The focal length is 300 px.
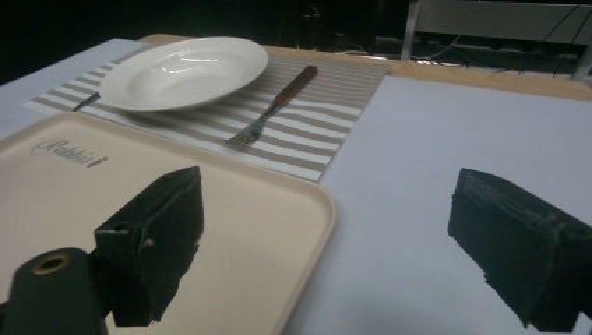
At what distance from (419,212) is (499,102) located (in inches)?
7.90

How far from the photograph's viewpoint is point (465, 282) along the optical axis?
0.622 ft

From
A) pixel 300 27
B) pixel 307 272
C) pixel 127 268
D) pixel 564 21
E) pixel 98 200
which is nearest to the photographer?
pixel 127 268

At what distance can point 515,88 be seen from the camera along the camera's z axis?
1.265 feet

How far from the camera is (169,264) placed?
0.237 ft

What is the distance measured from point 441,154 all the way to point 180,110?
0.300 m

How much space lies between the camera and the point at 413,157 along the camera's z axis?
0.280 metres

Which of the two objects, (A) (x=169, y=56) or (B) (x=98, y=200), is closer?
(B) (x=98, y=200)

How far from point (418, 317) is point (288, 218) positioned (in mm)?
109

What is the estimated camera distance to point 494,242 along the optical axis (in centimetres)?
7.6

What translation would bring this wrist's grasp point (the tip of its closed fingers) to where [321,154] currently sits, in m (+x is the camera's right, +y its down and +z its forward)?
(0.017, -0.019, 0.181)

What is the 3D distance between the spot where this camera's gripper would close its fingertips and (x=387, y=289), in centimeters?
11.6

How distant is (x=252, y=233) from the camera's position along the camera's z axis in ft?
0.751

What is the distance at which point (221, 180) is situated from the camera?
27.4 cm

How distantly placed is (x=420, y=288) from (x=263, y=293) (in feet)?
0.326

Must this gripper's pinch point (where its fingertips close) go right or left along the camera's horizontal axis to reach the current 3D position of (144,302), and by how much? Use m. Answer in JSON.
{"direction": "left", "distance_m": 0.041}

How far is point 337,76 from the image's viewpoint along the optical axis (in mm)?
415

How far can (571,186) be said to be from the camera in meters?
0.240

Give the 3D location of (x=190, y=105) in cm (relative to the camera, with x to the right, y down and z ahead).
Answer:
(-10.9, -6.4, 31.5)

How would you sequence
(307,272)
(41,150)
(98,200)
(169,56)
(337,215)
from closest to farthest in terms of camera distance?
(307,272) < (337,215) < (98,200) < (41,150) < (169,56)

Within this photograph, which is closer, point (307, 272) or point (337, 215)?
point (307, 272)

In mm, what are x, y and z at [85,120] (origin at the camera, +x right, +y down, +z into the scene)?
(-251, -56, 361)

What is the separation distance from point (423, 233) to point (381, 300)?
6.2 centimetres

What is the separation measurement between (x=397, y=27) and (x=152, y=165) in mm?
2037

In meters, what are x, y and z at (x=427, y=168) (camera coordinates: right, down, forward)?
(0.117, 0.001, 0.268)

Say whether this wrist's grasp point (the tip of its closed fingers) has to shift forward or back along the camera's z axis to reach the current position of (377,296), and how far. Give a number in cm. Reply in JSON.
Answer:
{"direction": "forward", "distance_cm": 7.5}

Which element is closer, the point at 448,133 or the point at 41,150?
the point at 448,133
